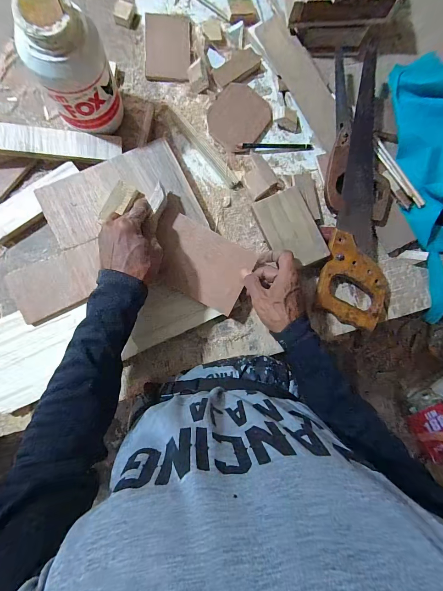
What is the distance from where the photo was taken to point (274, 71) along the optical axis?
489 millimetres

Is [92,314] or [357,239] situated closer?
[92,314]

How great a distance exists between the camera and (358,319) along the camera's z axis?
1.495 feet

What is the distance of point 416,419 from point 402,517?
4.497 ft

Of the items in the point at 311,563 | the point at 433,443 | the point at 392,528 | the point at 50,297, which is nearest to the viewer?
the point at 311,563

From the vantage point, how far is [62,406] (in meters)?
0.30

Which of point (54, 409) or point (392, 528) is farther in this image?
point (54, 409)

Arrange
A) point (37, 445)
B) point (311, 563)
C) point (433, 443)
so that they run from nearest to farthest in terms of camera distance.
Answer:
point (311, 563) → point (37, 445) → point (433, 443)

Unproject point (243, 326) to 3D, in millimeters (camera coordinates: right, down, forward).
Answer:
(36, 51, 460)

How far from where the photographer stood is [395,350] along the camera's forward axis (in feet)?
4.30

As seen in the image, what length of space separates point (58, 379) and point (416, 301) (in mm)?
555

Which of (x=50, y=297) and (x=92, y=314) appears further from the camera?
(x=50, y=297)

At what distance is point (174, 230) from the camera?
1.379 ft

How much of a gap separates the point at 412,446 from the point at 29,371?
1.51 m

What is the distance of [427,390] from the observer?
1256mm

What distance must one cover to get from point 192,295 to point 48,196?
0.855ft

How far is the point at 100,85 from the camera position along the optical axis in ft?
1.21

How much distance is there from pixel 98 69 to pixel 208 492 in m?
0.48

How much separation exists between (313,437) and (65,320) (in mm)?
375

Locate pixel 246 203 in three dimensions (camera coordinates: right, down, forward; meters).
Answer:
(0.043, -0.156, 0.470)

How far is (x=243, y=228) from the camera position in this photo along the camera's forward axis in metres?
0.47

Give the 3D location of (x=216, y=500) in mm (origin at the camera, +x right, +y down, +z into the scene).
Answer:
(-3, 132, 179)

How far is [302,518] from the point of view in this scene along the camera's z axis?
16.2cm
